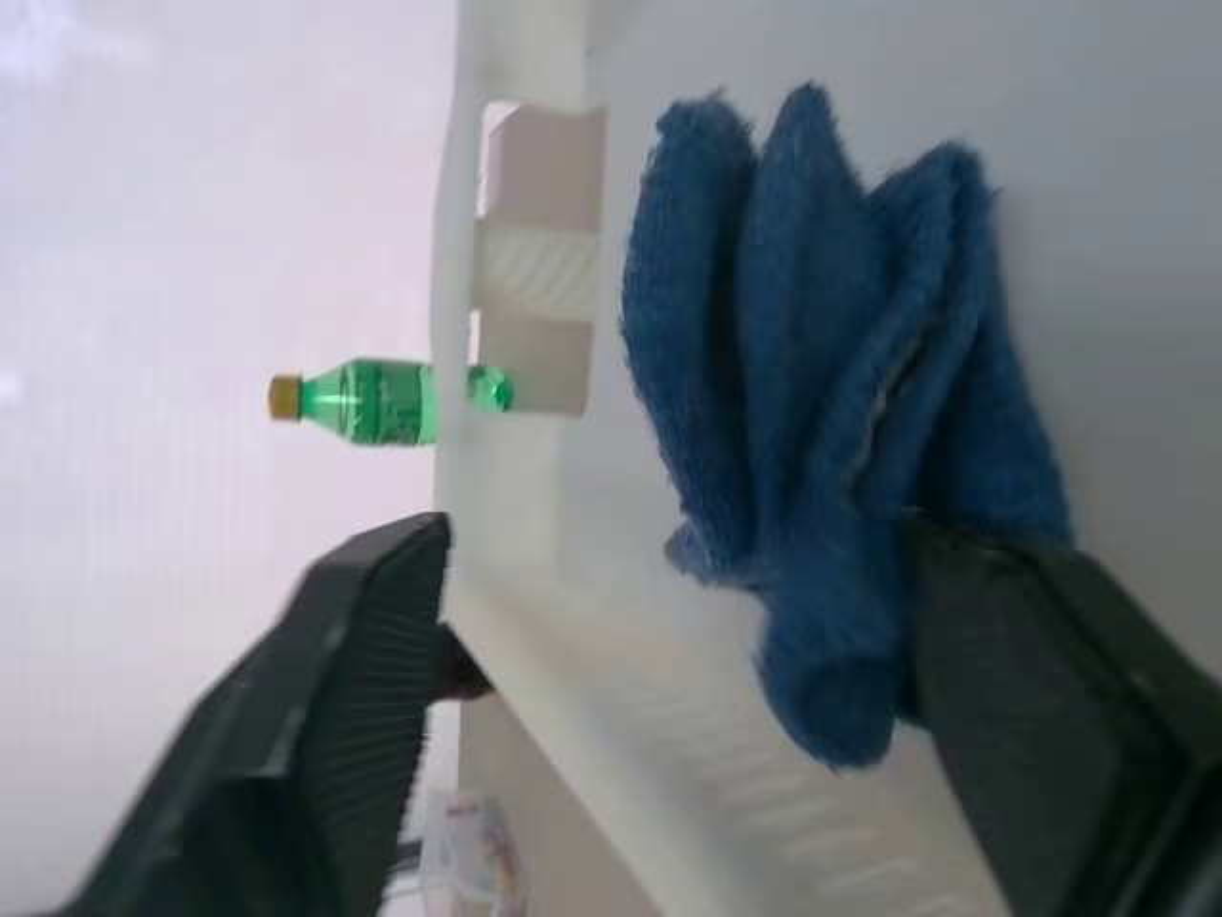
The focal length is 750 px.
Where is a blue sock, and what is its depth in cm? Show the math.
Pixel: (841, 423)
Edge pixels: (780, 108), (902, 711)
Apparent size = √((902 − 780)² + (711 − 108)²) = 615 px
True size ≈ 8.0 cm
Depth = focal length × true size ÷ apparent size = 750 × 8.0 ÷ 615 = 9.8 cm
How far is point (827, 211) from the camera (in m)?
0.10
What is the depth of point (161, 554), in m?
0.67
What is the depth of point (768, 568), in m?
0.10
